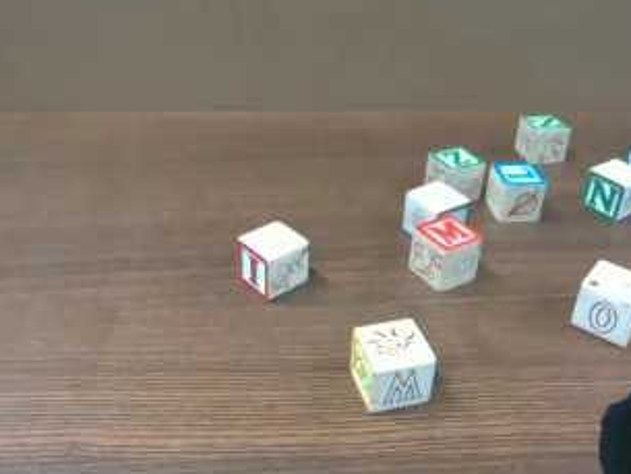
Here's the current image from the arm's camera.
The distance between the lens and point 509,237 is 450 millimeters.
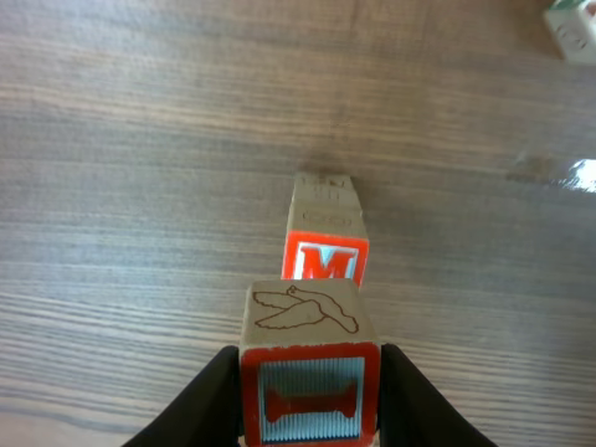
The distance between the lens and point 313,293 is 101 millimeters.
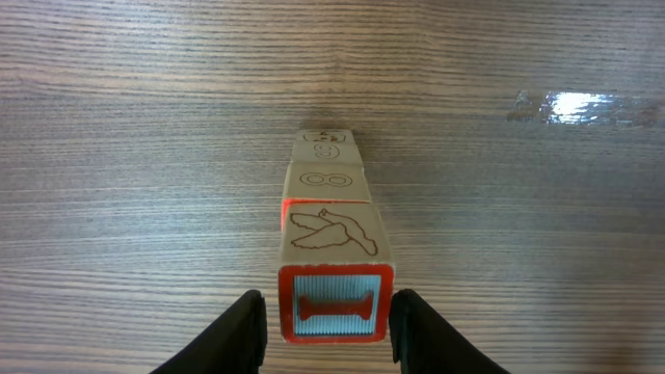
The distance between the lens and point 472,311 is 261 millimeters.
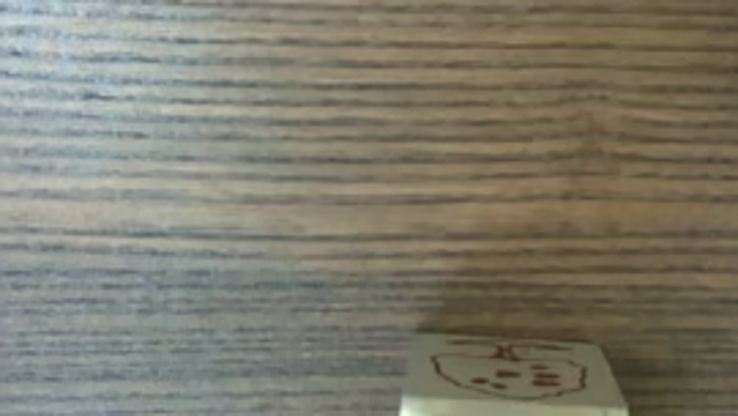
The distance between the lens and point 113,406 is 153 millimeters.
